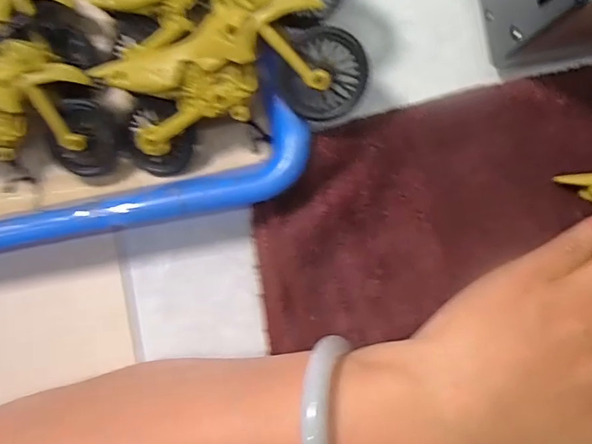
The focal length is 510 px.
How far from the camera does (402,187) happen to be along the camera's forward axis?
9.42 inches

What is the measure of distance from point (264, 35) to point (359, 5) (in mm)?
73

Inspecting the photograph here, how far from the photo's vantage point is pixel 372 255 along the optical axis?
242mm

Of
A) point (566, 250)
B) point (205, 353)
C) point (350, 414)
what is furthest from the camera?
point (205, 353)

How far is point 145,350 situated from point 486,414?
0.156 meters

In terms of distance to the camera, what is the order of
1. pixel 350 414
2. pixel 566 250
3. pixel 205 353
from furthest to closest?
pixel 205 353, pixel 566 250, pixel 350 414

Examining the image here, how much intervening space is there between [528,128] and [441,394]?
12.1 centimetres

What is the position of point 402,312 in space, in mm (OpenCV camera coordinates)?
(47, 41, 245)

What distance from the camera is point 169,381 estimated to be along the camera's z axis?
0.745 feet

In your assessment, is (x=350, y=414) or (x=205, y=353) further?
(x=205, y=353)

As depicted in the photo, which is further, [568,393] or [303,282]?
[303,282]

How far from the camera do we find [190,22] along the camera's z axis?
217 mm

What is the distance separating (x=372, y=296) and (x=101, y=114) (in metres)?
0.155

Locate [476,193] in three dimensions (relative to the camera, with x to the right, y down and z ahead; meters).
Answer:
(0.080, -0.014, 0.242)

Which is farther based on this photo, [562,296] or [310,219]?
[310,219]

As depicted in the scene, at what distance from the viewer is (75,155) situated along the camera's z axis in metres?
0.235

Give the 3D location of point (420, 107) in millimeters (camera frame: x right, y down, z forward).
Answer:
(54, -52, 233)

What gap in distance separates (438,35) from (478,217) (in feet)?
0.290

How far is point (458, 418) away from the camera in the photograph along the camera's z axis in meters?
0.199

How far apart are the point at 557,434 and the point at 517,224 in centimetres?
8.5

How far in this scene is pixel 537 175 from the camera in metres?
0.241

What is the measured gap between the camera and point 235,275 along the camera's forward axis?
25.0 centimetres

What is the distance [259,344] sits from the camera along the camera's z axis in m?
0.250
